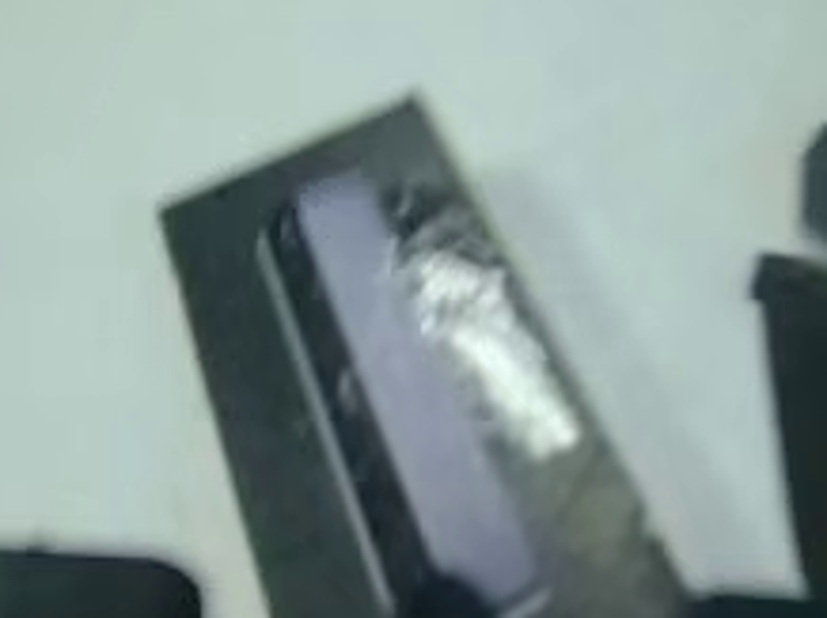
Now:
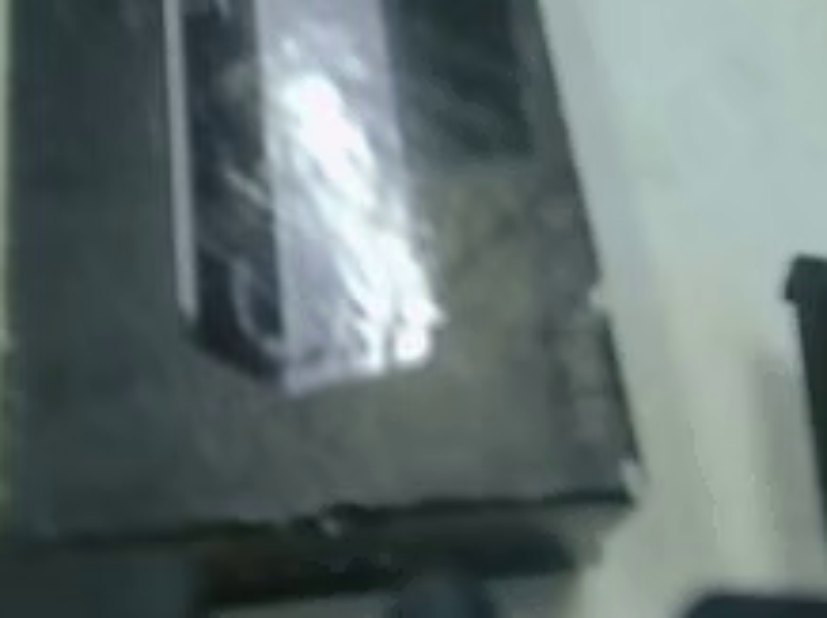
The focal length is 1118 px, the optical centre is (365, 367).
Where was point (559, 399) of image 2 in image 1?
[644, 605]
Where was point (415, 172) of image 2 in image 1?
[505, 477]
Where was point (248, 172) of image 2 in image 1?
[400, 513]
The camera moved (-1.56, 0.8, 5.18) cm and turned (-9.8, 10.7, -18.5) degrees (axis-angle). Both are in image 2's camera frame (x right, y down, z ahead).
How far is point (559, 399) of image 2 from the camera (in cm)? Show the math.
Match in image 1: (644, 605)
Lens distortion: small
With the camera's turn undone = (644, 605) rotated by (9.8, -10.7, 18.5) degrees = (373, 449)
Disparity in x = 373 − 559 = -186 px
Pixels from centre = 373 − 365 = 8 px
Depth = (focal length × move right − pixels from centre × move ahead) ÷ disparity = (1118 × (-1.56) − 8 × 5.18) ÷ (-186) = (-1744.08 − 41.44) ÷ (-186) = -1785.52 ÷ (-186) = 9.6 cm
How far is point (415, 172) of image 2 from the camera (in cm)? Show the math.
Match in image 1: (505, 477)
Lens distortion: small
With the camera's turn undone = (505, 477) rotated by (9.8, -10.7, 18.5) degrees = (287, 293)
Disparity in x = 287 − 415 = -128 px
Pixels from centre = 287 − 365 = -78 px
Depth = (focal length × move right − pixels from centre × move ahead) ÷ disparity = (1118 × (-1.56) − (-78) × 5.18) ÷ (-128) = (-1744.08 − (-404.04)) ÷ (-128) = -1340.04 ÷ (-128) = 10.5 cm
